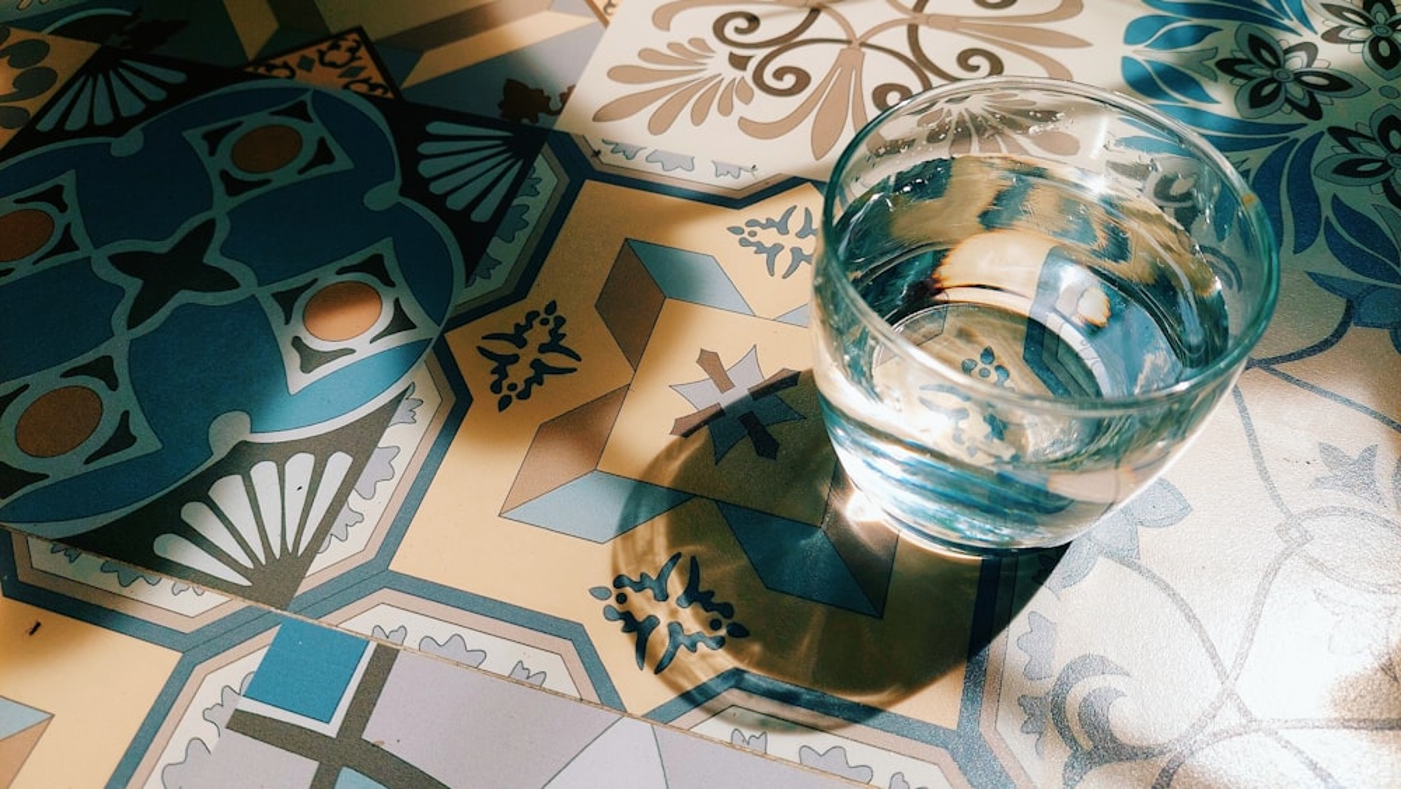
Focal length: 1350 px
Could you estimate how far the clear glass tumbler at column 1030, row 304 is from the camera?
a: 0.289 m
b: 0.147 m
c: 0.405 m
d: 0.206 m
a: 0.289 m

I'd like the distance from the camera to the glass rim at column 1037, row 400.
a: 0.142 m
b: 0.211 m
b: 0.211 m

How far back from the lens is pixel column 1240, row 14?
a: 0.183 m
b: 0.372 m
b: 0.372 m

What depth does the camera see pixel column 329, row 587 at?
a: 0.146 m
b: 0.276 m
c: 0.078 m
b: 0.276 m

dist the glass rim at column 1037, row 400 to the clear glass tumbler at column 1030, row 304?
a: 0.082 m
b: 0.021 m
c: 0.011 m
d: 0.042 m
a: 0.082 m

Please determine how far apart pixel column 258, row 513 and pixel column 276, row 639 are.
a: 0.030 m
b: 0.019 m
a: 0.030 m

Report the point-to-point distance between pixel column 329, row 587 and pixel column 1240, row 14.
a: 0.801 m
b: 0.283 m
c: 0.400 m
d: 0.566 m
b: 0.283 m

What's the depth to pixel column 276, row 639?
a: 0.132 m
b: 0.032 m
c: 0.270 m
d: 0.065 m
c: 0.270 m

